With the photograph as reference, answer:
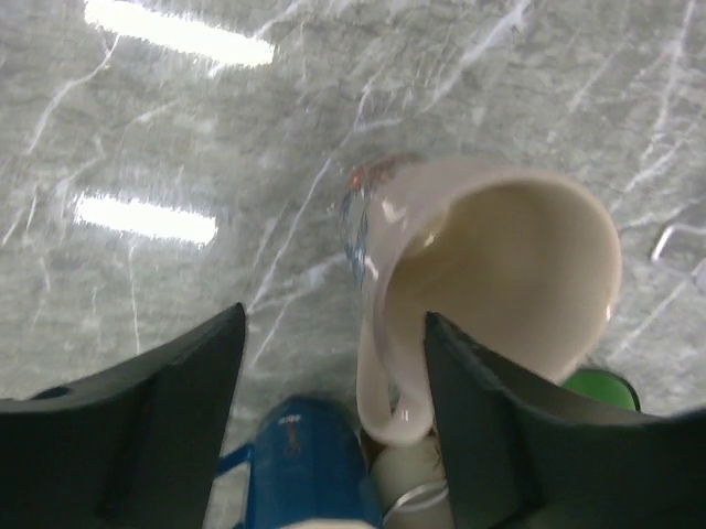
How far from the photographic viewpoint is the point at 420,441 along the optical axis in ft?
0.960

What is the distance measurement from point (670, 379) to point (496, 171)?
0.371m

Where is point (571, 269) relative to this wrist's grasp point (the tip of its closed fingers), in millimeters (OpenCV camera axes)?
(91, -17, 16)

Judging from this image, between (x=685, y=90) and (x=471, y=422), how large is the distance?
31.0cm

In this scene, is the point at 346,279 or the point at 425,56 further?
the point at 346,279

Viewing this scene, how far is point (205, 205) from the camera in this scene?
0.829 feet

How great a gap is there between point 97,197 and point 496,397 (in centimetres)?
24.3

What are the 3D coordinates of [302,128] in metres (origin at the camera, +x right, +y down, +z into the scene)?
(-0.028, -0.079, 0.246)

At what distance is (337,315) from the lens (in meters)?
0.296

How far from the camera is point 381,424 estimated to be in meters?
0.191

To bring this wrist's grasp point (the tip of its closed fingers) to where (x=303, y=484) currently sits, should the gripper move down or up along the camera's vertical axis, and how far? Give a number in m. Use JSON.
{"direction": "down", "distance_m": 0.100}

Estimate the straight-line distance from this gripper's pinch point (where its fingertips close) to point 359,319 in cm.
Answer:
15.3

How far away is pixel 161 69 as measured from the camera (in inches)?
8.76

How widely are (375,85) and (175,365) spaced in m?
0.203

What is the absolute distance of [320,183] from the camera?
0.260 metres

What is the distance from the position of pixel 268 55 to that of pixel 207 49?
3.1 centimetres

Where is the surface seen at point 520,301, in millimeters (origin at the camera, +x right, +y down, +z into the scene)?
(75, 15, 192)

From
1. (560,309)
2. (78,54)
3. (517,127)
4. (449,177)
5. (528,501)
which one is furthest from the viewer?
(517,127)

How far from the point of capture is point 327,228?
0.891ft

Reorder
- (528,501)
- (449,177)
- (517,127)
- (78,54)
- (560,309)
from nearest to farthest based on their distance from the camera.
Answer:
1. (528,501)
2. (449,177)
3. (560,309)
4. (78,54)
5. (517,127)

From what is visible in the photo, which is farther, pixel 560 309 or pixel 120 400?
pixel 560 309

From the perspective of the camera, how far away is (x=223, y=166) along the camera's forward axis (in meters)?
0.246

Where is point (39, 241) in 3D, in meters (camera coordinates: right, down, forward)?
(-0.178, -0.014, 0.243)

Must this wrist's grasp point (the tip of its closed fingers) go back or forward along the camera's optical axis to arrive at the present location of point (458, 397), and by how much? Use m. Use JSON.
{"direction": "back", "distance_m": 0.048}

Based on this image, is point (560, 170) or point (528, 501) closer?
point (528, 501)

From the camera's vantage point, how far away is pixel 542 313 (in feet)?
0.590

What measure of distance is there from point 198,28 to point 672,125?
0.304 metres
